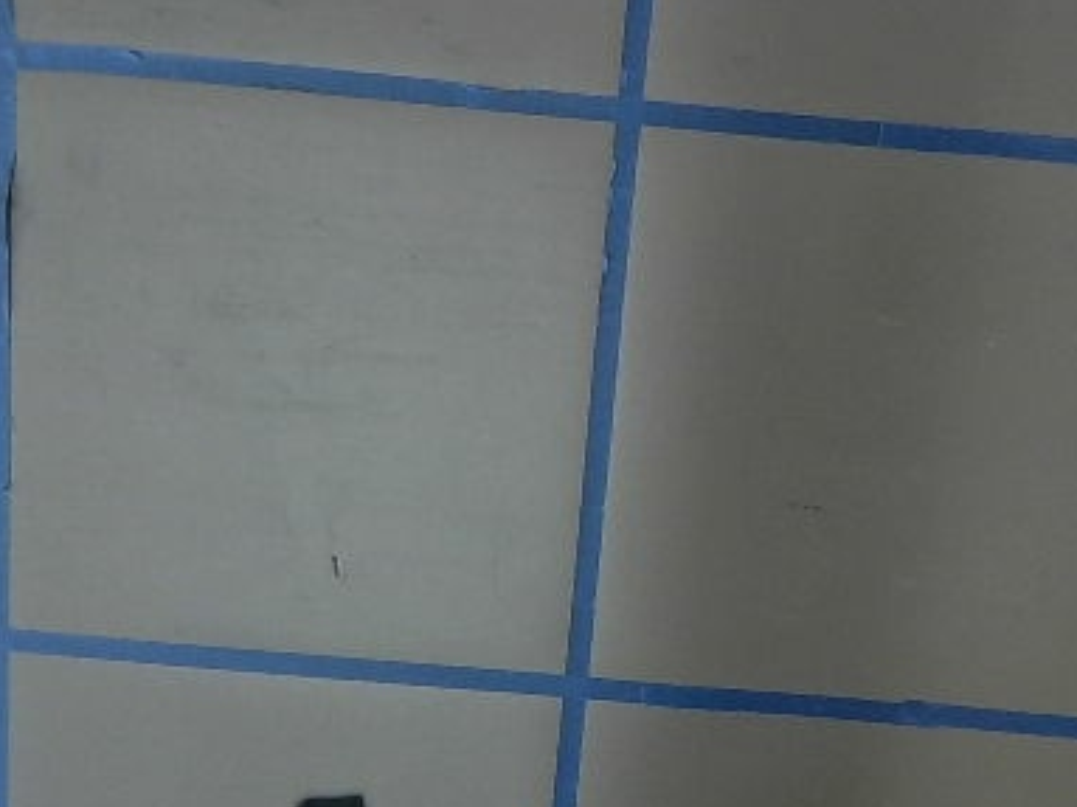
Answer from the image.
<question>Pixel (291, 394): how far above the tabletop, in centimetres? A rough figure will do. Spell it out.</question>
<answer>zero centimetres</answer>
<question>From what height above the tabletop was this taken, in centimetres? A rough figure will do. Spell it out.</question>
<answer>fifty-one centimetres</answer>
